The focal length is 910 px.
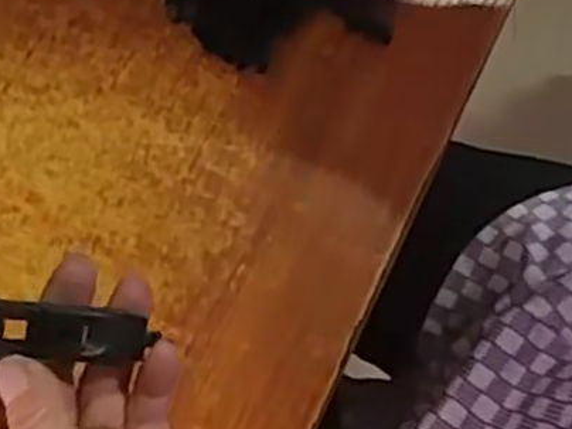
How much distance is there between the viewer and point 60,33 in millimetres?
422

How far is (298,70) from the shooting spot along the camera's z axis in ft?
1.383

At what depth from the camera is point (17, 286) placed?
14.89 inches

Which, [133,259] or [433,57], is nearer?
[133,259]

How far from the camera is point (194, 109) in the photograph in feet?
1.355

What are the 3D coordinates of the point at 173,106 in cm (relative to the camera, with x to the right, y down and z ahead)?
(-5.1, -4.9, 40.9)

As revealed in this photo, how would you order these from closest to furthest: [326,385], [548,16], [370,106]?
[326,385], [370,106], [548,16]

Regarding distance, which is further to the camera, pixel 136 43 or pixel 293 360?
pixel 136 43

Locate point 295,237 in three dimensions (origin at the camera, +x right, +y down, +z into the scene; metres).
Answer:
(0.004, 0.010, 0.395)

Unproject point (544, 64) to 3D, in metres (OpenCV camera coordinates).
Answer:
(0.307, -0.179, 1.096)

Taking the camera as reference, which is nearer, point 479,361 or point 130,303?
point 130,303

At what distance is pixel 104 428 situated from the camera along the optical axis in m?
0.328

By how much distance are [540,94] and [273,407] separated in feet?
2.750

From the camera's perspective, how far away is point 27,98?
1.337ft

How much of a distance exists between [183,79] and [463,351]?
20.4cm

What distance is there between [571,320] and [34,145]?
25.5cm

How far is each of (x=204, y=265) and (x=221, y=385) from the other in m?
0.051

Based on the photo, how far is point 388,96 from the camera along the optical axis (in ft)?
1.382

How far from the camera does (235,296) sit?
15.13 inches

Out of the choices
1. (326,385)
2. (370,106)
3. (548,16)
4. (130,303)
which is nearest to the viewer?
(130,303)

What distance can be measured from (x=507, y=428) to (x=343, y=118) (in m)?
0.154

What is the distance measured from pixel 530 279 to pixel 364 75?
0.452 feet

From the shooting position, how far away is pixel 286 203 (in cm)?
40.0
